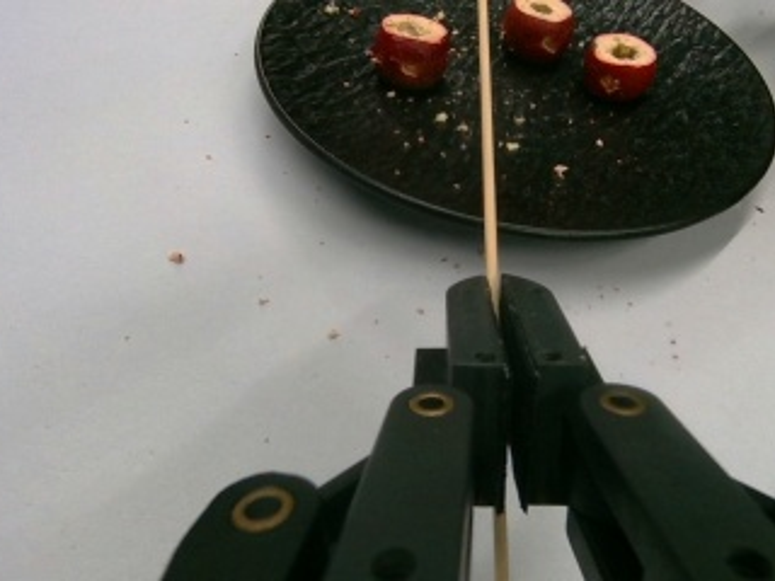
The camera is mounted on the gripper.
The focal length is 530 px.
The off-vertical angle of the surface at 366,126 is 74 degrees.
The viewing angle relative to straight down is 36 degrees.
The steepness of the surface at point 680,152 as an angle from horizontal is 15 degrees.
